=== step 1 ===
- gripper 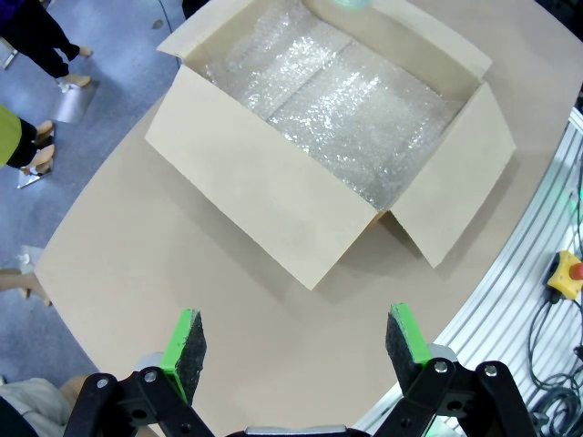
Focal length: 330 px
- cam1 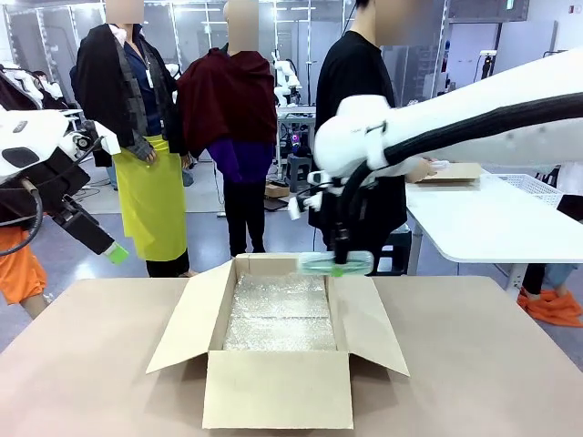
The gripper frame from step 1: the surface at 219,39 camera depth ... 45.8 cm
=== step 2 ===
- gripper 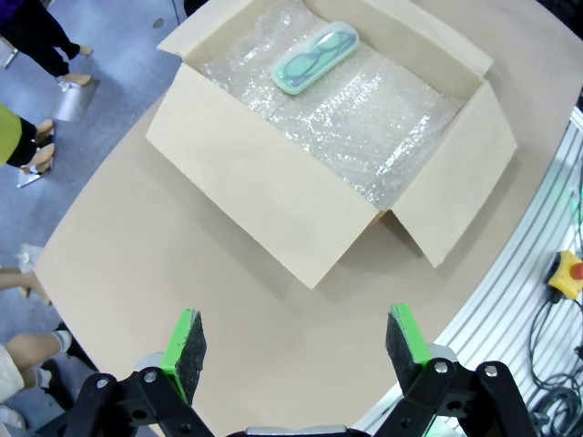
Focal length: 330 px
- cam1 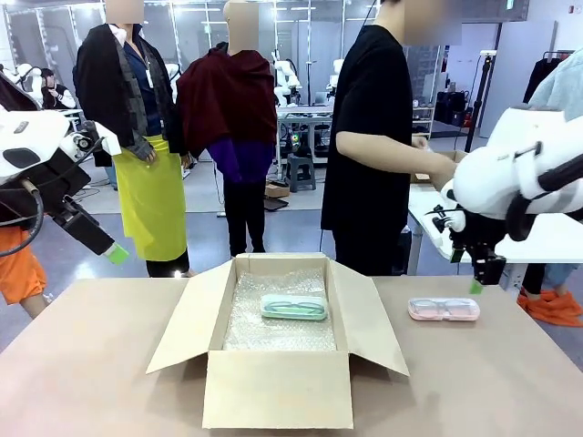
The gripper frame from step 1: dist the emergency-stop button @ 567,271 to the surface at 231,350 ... 66.2 cm
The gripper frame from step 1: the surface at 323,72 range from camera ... 50.2 cm
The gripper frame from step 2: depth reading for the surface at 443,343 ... 53.7 cm
